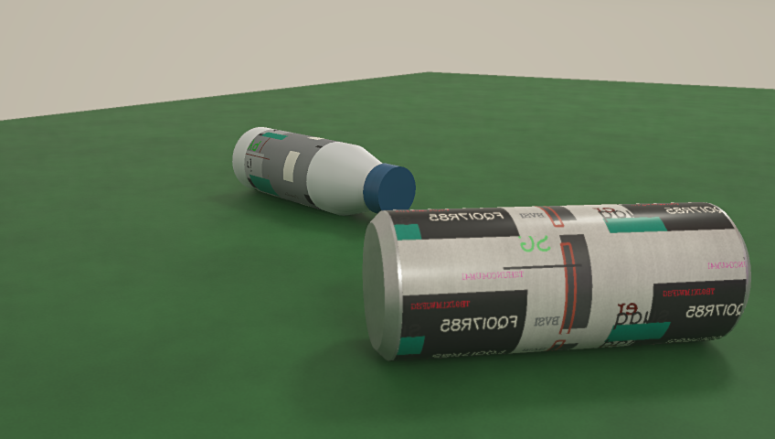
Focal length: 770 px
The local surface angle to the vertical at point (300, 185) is 10°.
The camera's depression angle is 14°.
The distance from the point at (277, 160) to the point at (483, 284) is 27 cm.
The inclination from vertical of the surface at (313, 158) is 38°.
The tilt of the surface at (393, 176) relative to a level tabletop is 90°.
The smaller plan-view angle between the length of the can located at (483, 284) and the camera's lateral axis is 11°.
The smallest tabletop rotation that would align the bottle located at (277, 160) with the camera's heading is 43°.
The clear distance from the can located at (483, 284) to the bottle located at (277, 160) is 14 cm.
